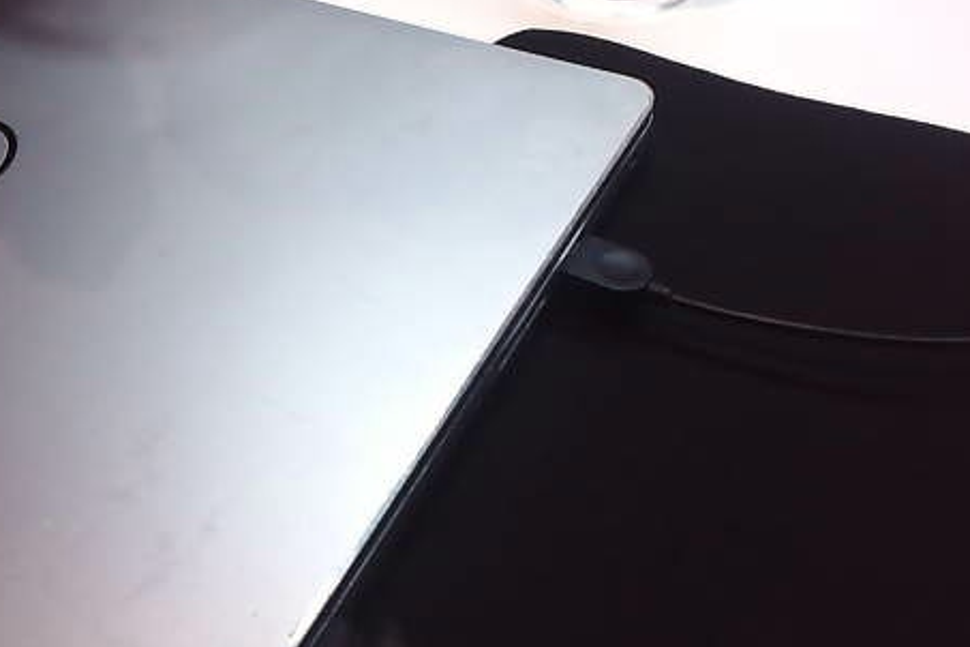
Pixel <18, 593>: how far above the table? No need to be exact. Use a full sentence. Pixel <18, 593> is 2 centimetres above the table.
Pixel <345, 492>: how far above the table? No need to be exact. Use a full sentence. Measured up from the table, pixel <345, 492> is at 2 centimetres.
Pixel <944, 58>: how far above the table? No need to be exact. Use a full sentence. Relative to the table, the height of pixel <944, 58> is 0 centimetres.
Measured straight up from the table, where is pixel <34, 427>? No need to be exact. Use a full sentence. Relative to the table, the height of pixel <34, 427> is 2 centimetres.
